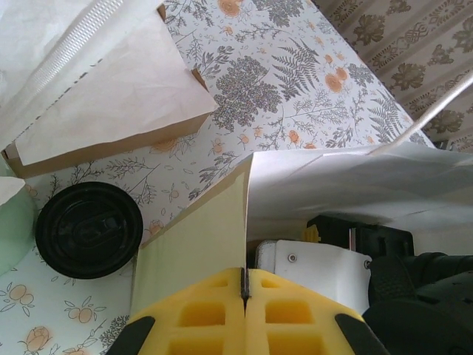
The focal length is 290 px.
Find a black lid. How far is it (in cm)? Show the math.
Location: (89, 227)
Opposite edges: (89, 182), (89, 278)
Apparent span = 278 - 182 = 96 px
Real span ≈ 9.0 cm
Depth = focal length · real span / apparent span = 290 · 9.0 / 96 = 27.2 cm
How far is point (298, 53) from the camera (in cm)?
53.7
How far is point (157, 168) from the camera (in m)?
0.350
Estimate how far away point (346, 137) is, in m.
0.526
